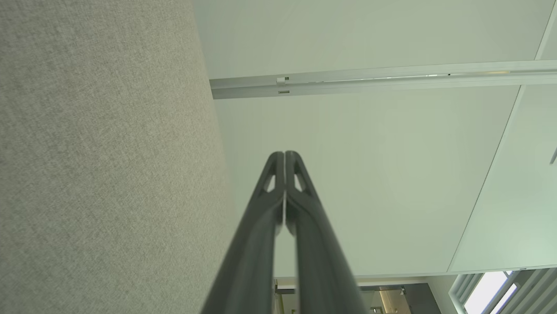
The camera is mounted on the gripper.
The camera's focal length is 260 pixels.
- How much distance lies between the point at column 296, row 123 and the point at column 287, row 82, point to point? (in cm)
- 14.6 centimetres
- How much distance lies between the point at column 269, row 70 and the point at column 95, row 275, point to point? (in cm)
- 66.5 centimetres
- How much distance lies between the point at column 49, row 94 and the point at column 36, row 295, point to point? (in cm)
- 11.8 centimetres
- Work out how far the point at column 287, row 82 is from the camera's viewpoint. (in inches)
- 30.1 inches
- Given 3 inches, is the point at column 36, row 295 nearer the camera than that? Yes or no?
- No
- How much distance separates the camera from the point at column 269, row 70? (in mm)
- 743 millimetres
